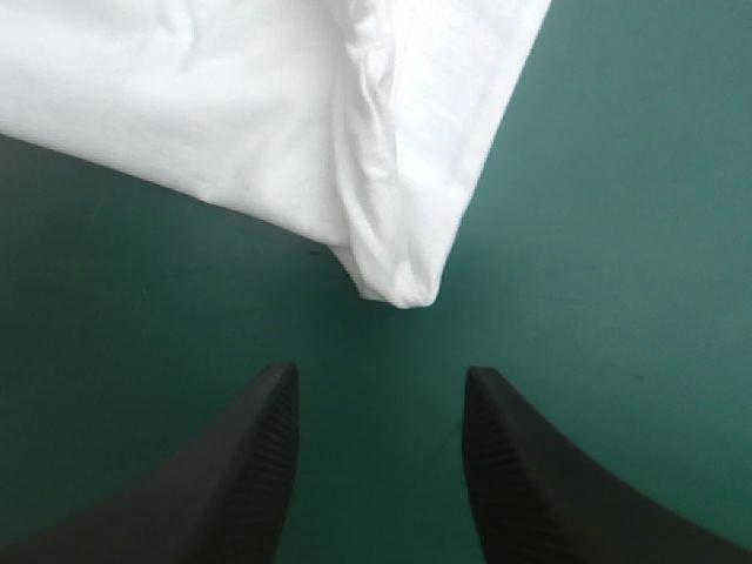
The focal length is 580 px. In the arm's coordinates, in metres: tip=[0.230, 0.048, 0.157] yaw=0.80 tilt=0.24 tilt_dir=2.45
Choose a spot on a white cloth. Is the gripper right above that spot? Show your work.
White cloth: at (335, 120)
Spot straight below the gripper: (382, 321)
Offset right in the picture: about -0.016 m
Offset up in the picture: about 0.067 m
Picture right, in the arm's axes = (cos(yaw), sin(yaw)) = (cos(0.80), sin(0.80)) = (0.697, 0.717)
Picture up, in the arm's axes = (-sin(yaw), cos(yaw)) = (-0.717, 0.697)
Move = offset right * picture right + offset up * picture up = -0.016 * (0.697, 0.717) + 0.067 * (-0.717, 0.697) = (-0.059, 0.035) m
Target = tip + move = (0.230, 0.048) + (-0.059, 0.035) = (0.171, 0.083) m
Distance to move = sqrt((-0.059)^2 + 0.035^2) = 0.069 m
Lined up (within 0.02 m)? 0.069 >= 0.02, so no
